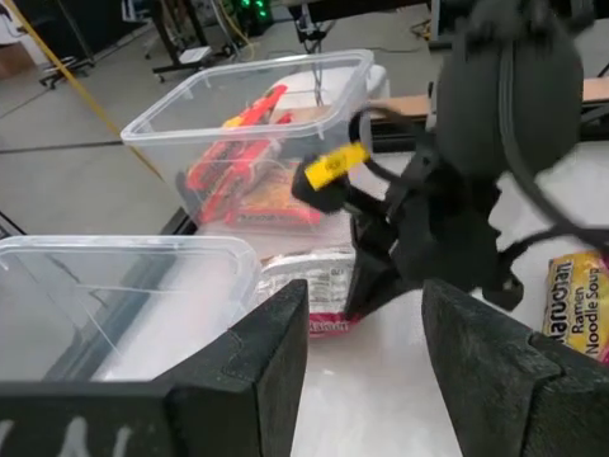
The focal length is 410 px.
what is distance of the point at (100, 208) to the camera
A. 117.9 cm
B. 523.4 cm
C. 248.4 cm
C
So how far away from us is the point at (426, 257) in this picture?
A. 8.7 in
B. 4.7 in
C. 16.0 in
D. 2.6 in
A
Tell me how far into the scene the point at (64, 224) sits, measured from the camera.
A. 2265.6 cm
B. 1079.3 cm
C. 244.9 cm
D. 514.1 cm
C
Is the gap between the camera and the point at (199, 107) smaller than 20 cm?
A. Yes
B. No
B
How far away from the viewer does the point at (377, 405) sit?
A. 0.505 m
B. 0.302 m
B
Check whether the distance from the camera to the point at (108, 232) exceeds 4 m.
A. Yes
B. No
B
